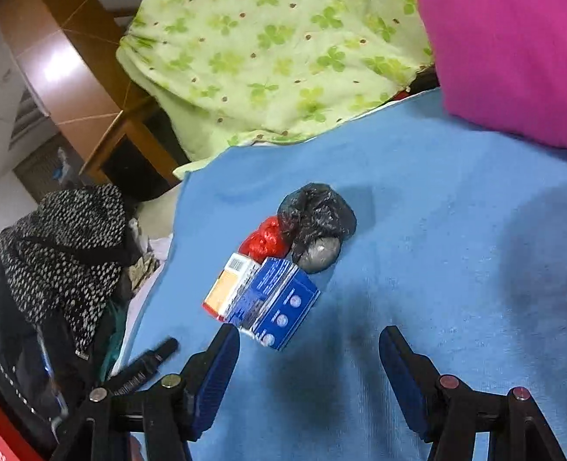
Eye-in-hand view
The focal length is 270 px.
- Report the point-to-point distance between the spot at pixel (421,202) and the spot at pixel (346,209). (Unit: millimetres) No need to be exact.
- Just about 89 mm.
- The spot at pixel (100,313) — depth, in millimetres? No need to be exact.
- Depth: 495 mm.
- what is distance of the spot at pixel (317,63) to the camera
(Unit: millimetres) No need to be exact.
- Its depth is about 737 mm.
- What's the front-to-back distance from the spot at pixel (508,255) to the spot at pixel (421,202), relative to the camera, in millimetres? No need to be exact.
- My estimate is 103 mm.
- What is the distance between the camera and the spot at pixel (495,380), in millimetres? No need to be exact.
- 118 mm, roughly.
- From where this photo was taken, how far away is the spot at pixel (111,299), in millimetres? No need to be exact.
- Roughly 579 mm.
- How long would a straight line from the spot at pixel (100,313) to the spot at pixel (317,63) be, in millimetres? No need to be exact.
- 930 mm or so.
